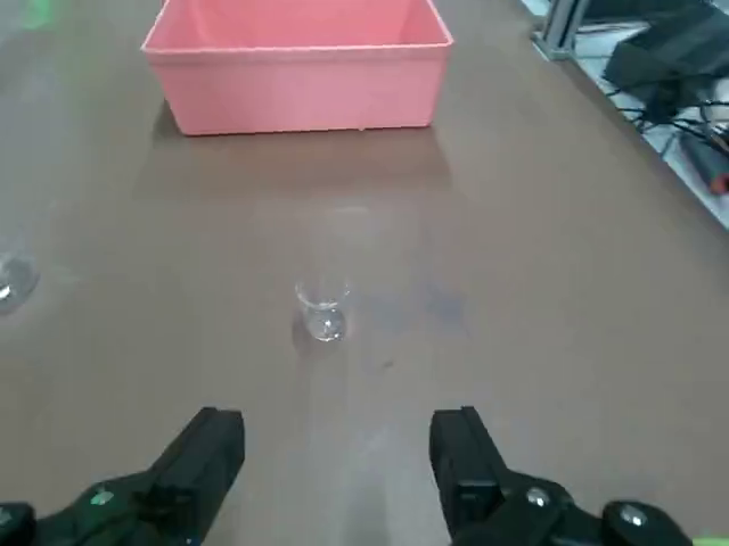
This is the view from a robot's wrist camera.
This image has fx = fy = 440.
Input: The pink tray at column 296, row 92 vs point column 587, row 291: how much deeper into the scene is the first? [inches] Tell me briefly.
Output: By about 3.8 inches.
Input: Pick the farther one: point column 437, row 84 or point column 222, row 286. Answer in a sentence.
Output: That would be point column 437, row 84.
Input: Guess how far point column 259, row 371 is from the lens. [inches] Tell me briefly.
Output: Somewhere near 12.8 inches.
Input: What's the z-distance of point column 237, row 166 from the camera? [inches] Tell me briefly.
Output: Around 19.0 inches.
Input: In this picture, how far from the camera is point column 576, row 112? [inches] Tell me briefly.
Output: About 22.8 inches.
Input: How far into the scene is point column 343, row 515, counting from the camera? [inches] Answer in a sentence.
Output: It's roughly 10.5 inches from the lens.
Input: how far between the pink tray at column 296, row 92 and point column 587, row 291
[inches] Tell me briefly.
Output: 14.2 inches
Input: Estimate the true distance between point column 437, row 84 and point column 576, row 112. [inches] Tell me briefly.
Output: Straight line: 8.5 inches.
